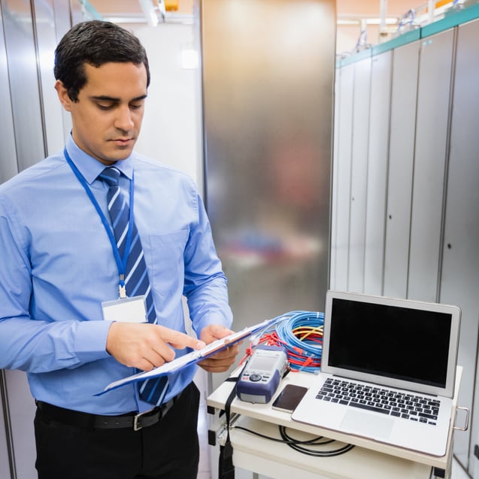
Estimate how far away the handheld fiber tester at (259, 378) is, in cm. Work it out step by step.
Edges: (276, 346), (248, 402)
Physical size across the line of sight: about 21.4 cm
Size in pixels = sqrt((276 - 248)^2 + (402 - 346)^2) = 63 px
Focal length: about 460 px
Distance from the camera = focal length * physical size / size in pixels = 460 * 21.4 / 63 = 156.3 cm
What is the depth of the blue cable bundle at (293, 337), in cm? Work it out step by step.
Edges: (261, 335), (323, 335)
Physical size across the line of sight: about 26.5 cm
Size in pixels = 323 - 261 = 62 px
Distance from the camera = focal length * physical size / size in pixels = 460 * 26.5 / 62 = 196.6 cm
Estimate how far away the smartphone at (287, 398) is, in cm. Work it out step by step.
Edges: (272, 407), (307, 388)
Physical size across the line of sight: about 13.4 cm
Size in pixels = sqrt((307 - 272)^2 + (407 - 388)^2) = 40 px
Distance from the camera = focal length * physical size / size in pixels = 460 * 13.4 / 40 = 154.1 cm
